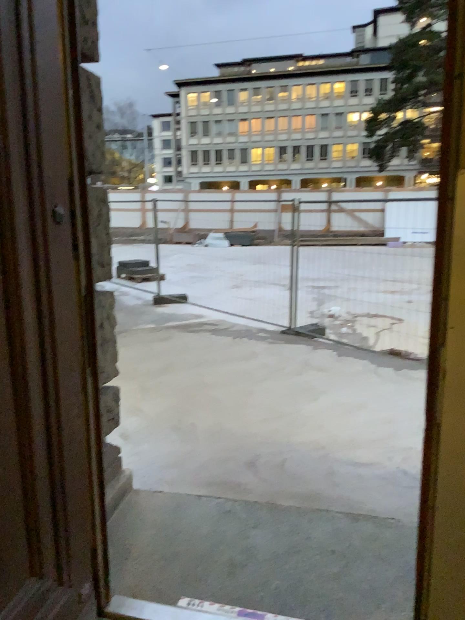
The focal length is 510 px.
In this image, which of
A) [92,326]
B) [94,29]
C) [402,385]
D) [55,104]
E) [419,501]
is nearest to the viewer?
[55,104]

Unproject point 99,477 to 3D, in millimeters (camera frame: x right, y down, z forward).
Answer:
(-471, 620, 1833)

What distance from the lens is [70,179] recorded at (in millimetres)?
1577

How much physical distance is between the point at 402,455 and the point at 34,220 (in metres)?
2.67

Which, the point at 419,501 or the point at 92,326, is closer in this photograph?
the point at 419,501

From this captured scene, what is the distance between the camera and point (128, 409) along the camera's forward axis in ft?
13.4

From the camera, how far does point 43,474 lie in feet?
4.74

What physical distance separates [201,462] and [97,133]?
1945mm

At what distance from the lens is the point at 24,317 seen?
134 centimetres

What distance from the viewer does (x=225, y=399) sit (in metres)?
4.34

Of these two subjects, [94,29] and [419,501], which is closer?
[419,501]

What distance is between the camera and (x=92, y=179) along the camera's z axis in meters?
2.17

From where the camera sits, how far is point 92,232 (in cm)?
219

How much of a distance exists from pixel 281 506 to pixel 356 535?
0.41 meters

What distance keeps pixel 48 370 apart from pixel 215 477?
5.54 ft

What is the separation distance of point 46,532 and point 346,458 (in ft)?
6.95

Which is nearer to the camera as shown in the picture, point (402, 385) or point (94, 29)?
point (94, 29)

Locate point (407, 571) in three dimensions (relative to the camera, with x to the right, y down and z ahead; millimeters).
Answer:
(714, 1093, 2094)

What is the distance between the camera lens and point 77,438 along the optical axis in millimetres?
1663

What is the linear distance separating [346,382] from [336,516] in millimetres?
2326

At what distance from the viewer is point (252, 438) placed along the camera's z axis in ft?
11.5

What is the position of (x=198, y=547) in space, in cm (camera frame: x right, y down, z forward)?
(-14, 108, 226)

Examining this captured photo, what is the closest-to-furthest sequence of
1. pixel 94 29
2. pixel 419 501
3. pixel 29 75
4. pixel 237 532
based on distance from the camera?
pixel 29 75
pixel 419 501
pixel 94 29
pixel 237 532
